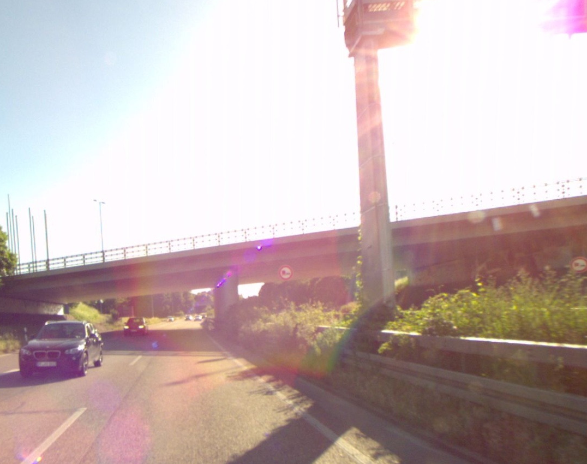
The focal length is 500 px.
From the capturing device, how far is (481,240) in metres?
42.9

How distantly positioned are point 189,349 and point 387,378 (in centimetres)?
1640

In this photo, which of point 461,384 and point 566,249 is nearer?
point 461,384

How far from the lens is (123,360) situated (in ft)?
58.3

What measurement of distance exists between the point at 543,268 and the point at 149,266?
3097 cm

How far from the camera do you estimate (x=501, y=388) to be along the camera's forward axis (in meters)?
6.01

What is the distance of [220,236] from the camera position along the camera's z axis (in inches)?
1579

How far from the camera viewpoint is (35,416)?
742cm

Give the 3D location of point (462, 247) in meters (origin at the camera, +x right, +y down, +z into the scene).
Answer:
(13.55, 1.68, 47.36)

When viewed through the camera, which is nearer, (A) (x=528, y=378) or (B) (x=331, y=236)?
(A) (x=528, y=378)

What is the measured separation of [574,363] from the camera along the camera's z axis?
5065 mm

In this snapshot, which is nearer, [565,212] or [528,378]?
[528,378]

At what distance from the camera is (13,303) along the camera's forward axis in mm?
52757

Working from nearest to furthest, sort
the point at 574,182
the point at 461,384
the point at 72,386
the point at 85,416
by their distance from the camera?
the point at 461,384
the point at 85,416
the point at 72,386
the point at 574,182

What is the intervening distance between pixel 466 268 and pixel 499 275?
721cm

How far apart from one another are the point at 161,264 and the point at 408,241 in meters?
20.1

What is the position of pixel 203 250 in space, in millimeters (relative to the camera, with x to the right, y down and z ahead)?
(-7639, 1470, 40153)

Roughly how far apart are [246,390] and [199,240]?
32832mm

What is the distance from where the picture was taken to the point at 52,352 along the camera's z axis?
1149 centimetres

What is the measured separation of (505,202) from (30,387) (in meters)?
32.0

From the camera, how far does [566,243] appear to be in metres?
41.5

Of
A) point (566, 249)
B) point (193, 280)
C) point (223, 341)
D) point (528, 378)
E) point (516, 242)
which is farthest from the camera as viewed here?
point (193, 280)

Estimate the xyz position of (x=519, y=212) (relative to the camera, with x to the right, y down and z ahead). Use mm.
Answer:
(13448, -850, 36213)
